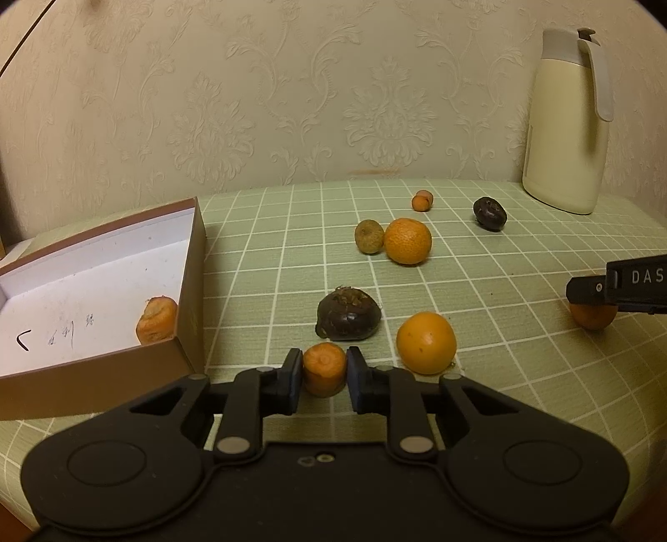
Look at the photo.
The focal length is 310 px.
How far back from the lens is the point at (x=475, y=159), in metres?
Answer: 0.43 m
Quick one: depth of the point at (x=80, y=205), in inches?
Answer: 17 in
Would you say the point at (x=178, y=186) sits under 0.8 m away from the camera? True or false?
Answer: true
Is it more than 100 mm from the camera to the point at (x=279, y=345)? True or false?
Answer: true
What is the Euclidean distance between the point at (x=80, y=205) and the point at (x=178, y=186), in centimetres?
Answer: 22 cm
